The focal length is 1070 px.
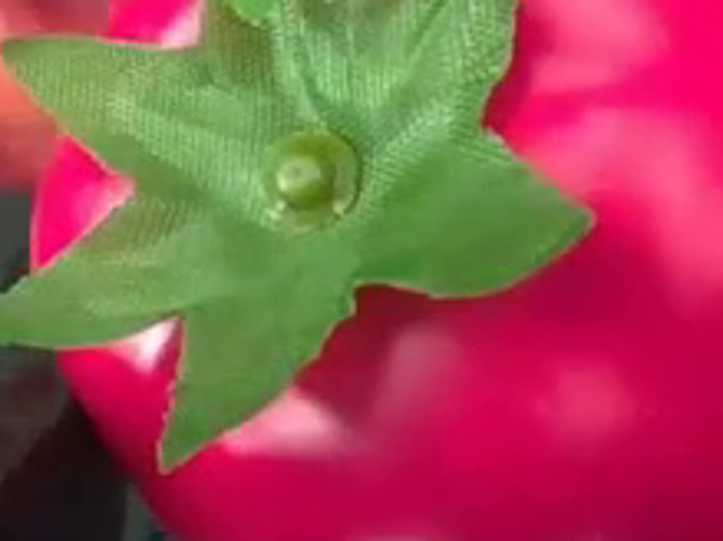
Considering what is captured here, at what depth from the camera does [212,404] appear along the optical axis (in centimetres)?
6.7

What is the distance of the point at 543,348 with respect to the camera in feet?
0.227

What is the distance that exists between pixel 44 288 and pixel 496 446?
0.103ft

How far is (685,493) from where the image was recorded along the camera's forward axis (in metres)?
0.073

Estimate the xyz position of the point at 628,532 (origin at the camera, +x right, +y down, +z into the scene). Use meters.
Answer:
(0.018, 0.017, 0.073)

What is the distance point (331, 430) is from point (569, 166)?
0.91 inches

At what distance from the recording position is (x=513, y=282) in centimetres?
6.4

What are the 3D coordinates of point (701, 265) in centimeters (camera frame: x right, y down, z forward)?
(2.2, 0.0, 6.9)

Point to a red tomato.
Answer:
(467, 242)

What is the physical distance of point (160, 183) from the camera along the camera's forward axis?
0.070 meters

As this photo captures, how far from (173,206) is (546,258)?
0.079ft

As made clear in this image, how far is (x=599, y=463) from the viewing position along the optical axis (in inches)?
2.79

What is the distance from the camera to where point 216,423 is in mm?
67

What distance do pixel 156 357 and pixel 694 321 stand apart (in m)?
0.037

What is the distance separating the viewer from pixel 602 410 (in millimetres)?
70
